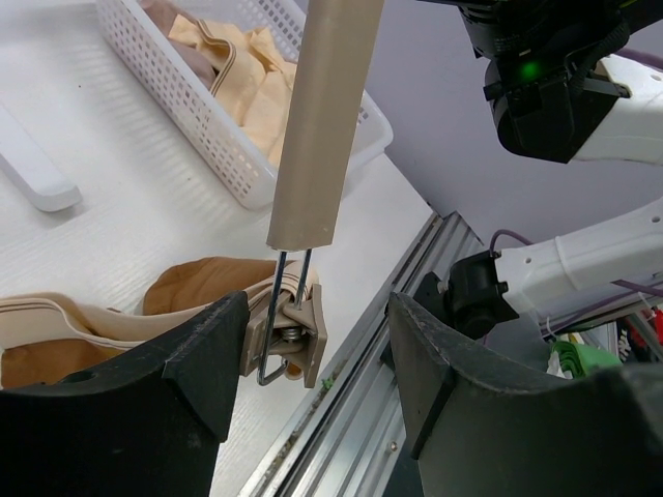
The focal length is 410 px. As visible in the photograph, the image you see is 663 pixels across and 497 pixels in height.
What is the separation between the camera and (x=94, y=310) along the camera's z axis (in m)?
0.32

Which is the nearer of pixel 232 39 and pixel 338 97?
pixel 338 97

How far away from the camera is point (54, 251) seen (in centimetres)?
33.6

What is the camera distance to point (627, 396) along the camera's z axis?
36mm

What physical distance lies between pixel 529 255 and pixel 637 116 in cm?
20.4

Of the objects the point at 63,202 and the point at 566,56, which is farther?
the point at 63,202

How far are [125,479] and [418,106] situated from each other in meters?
0.75

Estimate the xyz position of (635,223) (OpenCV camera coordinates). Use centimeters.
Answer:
(29.6, -3.1, 39.4)

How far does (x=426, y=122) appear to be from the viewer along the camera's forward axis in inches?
28.82

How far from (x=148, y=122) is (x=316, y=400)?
1.172 feet

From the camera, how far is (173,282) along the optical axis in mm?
365

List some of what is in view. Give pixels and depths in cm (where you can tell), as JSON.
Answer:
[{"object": "cream-beige garment", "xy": [249, 78], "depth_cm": 50.5}, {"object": "small beige clip", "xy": [299, 331], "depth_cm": 15.9}, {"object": "pinkish garment", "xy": [171, 12]}]

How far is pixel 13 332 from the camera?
29.8 cm

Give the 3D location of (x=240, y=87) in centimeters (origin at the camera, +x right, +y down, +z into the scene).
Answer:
(-11.7, -20.9, 50.5)

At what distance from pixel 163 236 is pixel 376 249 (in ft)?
1.00

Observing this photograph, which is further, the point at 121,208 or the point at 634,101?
the point at 121,208

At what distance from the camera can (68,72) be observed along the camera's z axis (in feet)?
1.37

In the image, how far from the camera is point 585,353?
71.2 cm
